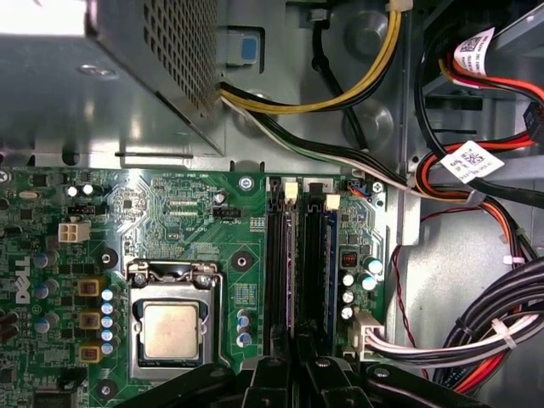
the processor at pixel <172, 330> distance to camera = 18.4 centimetres
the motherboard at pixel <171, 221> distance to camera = 18.8 centimetres
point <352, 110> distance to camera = 19.6 centimetres
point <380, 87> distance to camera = 19.9 centimetres
